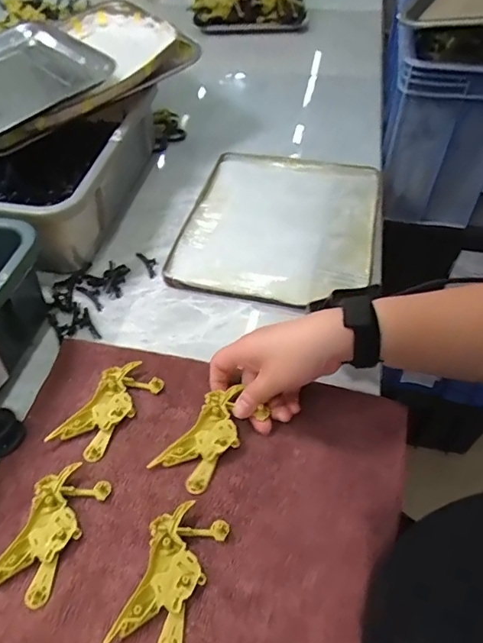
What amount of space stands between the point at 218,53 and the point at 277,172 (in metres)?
0.59

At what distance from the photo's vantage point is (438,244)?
31.31 inches

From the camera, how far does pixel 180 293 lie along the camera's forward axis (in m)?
0.54

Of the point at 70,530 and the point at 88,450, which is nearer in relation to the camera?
the point at 70,530

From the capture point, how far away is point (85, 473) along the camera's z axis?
38.5 cm

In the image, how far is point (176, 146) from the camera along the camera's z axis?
0.76m

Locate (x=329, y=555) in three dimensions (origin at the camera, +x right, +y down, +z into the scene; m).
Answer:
(0.064, 0.169, 0.335)

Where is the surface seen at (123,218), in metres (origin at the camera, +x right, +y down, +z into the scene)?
(-0.157, -0.136, 0.629)

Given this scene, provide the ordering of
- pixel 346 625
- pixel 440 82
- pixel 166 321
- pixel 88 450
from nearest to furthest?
pixel 346 625, pixel 88 450, pixel 166 321, pixel 440 82

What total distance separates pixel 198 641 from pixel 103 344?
0.28 meters

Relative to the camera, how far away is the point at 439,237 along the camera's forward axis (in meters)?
0.78

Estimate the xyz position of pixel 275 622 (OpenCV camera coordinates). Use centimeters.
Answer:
(2.3, 20.4, 31.0)

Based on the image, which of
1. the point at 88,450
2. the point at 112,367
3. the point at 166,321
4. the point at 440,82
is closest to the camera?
the point at 88,450

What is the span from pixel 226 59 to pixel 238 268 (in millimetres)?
777

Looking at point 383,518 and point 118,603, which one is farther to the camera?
point 383,518

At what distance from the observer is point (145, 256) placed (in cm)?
58.4

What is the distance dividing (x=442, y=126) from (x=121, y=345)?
0.52 m

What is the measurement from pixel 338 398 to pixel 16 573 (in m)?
0.30

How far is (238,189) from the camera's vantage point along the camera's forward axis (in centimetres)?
64.3

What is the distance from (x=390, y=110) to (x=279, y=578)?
637 millimetres

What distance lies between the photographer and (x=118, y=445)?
0.40 m

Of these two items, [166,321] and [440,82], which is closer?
[166,321]

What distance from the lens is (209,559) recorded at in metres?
0.34
